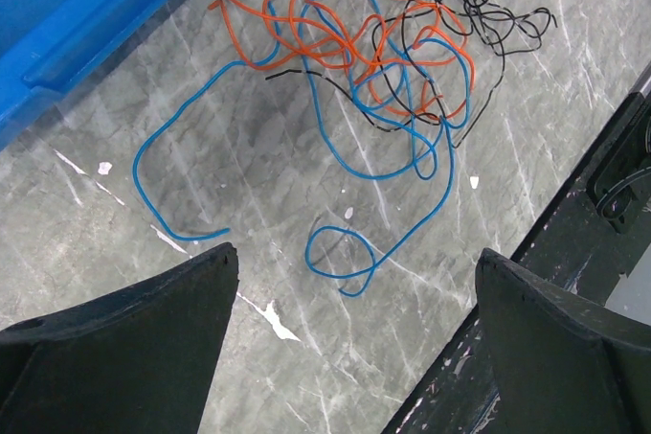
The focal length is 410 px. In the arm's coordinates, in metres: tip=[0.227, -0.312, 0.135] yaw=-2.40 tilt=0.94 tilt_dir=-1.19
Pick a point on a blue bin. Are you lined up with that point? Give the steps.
Blue bin: at (51, 22)
Where the gripper would land if it went straight down: (279, 229)
Gap right in the picture ≈ -0.103 m
Gap up in the picture ≈ 0.088 m
Picture right, in the arm's axes = (cos(yaw), sin(yaw)) = (cos(-2.40), sin(-2.40)) = (-0.737, -0.675)
Picture up, in the arm's axes = (-sin(yaw), cos(yaw)) = (0.675, -0.737)
Move = gap right × picture right + gap up × picture up = -0.103 × (-0.737, -0.675) + 0.088 × (0.675, -0.737) = (0.135, 0.005) m
Target = tip + move = (0.227, -0.312) + (0.135, 0.005) = (0.362, -0.307) m
Length of the move = √(0.135² + 0.005²) = 0.135 m
Lined up (within 0.02 m)? 0.135 ≥ 0.02, so no
